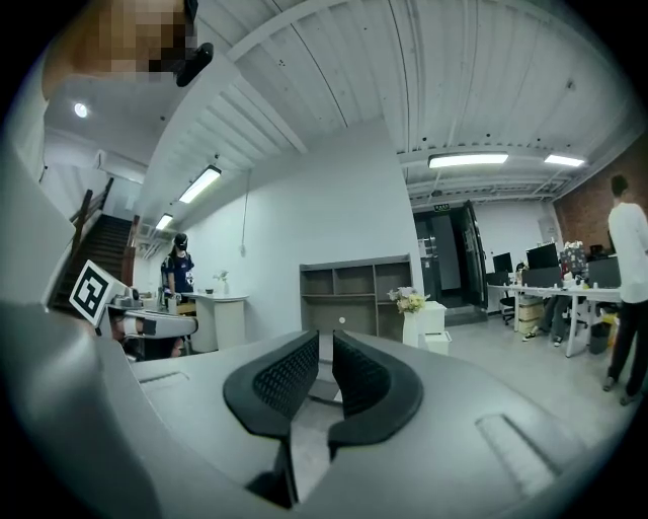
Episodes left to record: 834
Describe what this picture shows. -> A wide fisheye view of an office with white walls, desks, monitors and a few people, with two black gripper fingers in the foreground.
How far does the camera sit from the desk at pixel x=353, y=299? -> Somewhere near 118 cm.
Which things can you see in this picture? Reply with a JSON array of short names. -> ["black gripper fingers", "people", "desks", "computer monitors", "shelf unit", "flowers", "staircase", "ceiling lights", "open door", "black and white square marker"]
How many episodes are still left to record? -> There are 834 episodes left to record.
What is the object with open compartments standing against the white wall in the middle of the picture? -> It is a grey shelf unit.
